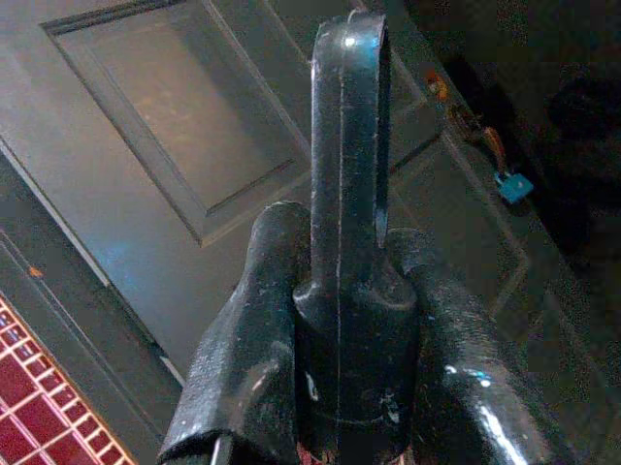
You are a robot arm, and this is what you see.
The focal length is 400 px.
[request] Does the spot at pixel column 193, row 212 appear deeper in the image than the spot at pixel column 447, row 417? Yes or no?
[reply] yes
[request] Does the spot at pixel column 449, row 305 appear deeper in the image than the spot at pixel column 411, row 149? Yes or no?
[reply] no
[request] Does the spot at pixel column 260, row 83 appear deeper in the image than the spot at pixel column 326, row 432? Yes or no?
[reply] yes
[request] Report the depth value at the spot at pixel column 130, row 26. In centimeters, please.
[reply] 57.9 cm
[request] I'm wondering how far the spot at pixel column 193, row 212 is from the spot at pixel column 447, row 417. In centimeters, please.
[reply] 53.1 cm
[request] Judging from the image, how far is the spot at pixel column 411, row 149 from the spot at pixel column 449, row 305? In centimeters, please.
[reply] 72.7 cm
